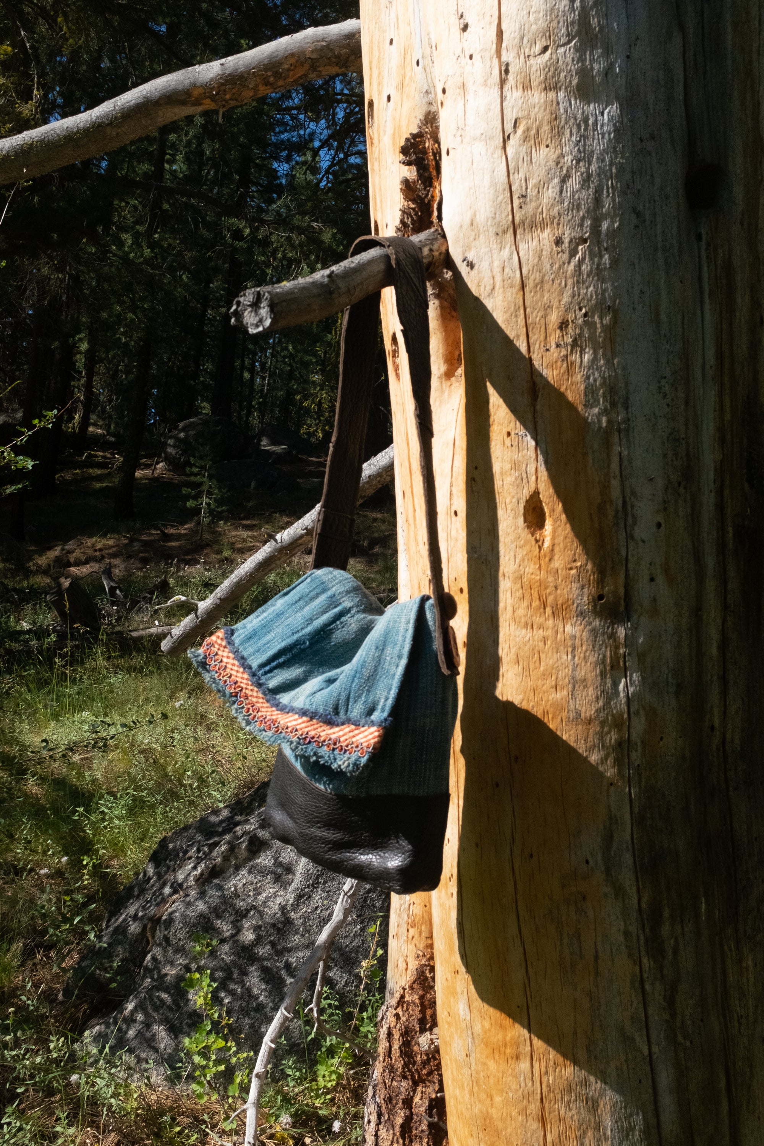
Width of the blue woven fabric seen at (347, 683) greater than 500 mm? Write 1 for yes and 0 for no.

0

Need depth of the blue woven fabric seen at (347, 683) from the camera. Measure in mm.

approximately 1010 mm

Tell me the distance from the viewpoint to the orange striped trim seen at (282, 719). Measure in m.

approximately 1.020 m

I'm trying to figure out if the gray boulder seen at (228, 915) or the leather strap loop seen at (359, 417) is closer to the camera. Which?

the leather strap loop

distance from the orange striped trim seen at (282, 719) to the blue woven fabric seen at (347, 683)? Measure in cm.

approximately 6.9 cm

